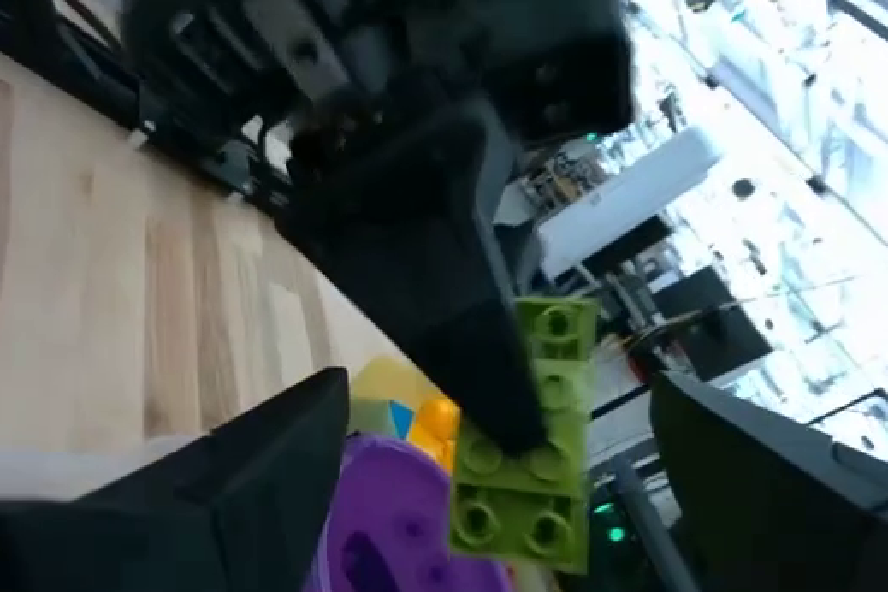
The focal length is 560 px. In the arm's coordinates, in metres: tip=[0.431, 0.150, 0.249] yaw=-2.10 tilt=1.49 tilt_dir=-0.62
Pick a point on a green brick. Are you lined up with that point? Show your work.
Green brick: at (509, 524)
Going straight down, the gripper lands: below the image
Error right in the image ≈ 0.032 m
Error up in the image ≈ 0.000 m
Image right, in the arm's axes = (cos(yaw), sin(yaw)) = (cos(-2.10), sin(-2.10)) = (-0.505, -0.863)
Image up, in the arm's axes = (-sin(yaw), cos(yaw)) = (0.863, -0.505)
Move = error right * image right + error up * image up = 0.032 * (-0.505, -0.863) + 0.000 * (0.863, -0.505) = (-0.016, -0.028) m
New position = tip + move = (0.431, 0.150) + (-0.016, -0.028) = (0.415, 0.122) m
Length of the move = sqrt((-0.016)^2 + (-0.028)^2) = 0.032 m
Lined up (within 0.02 m)? 0.032 >= 0.02, so no
